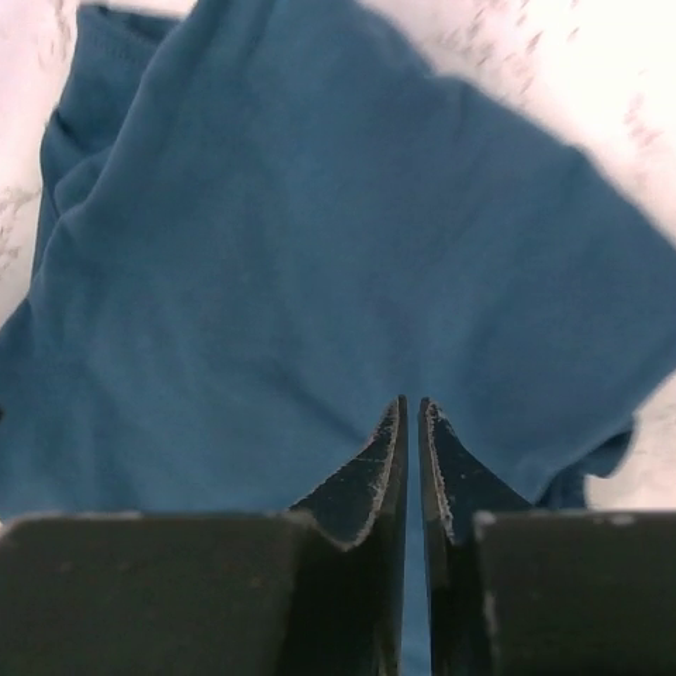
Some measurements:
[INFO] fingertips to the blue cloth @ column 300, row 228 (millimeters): 89
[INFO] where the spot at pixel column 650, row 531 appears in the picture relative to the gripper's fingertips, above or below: below
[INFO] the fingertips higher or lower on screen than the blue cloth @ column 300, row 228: lower
